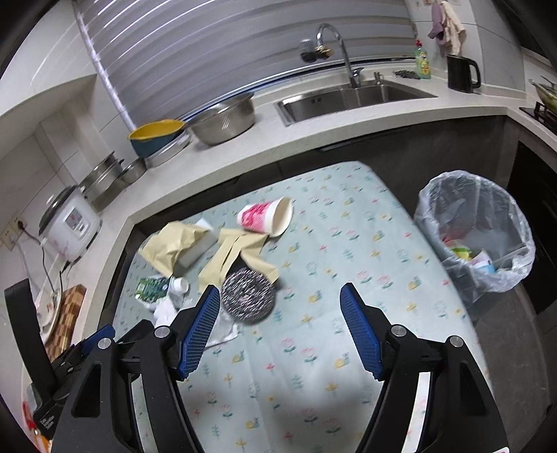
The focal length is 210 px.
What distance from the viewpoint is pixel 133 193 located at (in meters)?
0.717

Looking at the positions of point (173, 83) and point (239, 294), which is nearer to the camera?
point (239, 294)

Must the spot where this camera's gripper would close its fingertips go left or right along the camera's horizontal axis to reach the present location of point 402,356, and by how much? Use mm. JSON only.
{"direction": "right", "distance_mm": 42}

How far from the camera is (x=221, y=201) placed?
1.933 feet

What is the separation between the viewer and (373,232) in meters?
0.320

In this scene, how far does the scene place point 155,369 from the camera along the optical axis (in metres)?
0.054

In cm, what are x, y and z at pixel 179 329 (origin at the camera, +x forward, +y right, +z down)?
(7.9, -4.3, 4.0)

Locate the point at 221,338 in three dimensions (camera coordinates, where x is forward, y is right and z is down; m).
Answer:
(0.281, -0.084, 0.152)

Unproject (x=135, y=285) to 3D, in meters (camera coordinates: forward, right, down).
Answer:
(0.450, -0.367, 0.130)

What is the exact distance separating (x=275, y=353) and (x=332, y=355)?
73mm

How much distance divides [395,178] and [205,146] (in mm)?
686

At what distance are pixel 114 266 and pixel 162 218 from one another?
8.42 inches

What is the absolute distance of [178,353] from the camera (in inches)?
2.65

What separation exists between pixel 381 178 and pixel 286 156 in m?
0.314

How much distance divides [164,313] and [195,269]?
0.405 ft

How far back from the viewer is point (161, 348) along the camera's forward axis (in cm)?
6.5

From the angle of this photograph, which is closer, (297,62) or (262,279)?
(262,279)

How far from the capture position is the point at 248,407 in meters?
0.205

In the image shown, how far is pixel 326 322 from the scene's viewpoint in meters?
0.255

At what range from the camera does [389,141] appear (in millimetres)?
521

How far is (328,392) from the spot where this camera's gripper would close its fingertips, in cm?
16.6

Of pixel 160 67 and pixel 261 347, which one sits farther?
pixel 160 67

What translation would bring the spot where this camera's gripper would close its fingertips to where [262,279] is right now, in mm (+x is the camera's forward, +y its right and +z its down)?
(165, -25, 26)

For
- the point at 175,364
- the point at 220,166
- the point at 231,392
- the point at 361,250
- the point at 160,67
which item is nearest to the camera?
the point at 175,364

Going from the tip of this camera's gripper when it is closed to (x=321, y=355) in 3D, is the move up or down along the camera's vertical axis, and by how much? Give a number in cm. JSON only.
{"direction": "down", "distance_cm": 10.8}

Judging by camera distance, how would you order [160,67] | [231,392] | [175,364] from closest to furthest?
[175,364]
[231,392]
[160,67]

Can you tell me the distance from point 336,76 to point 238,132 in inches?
24.21
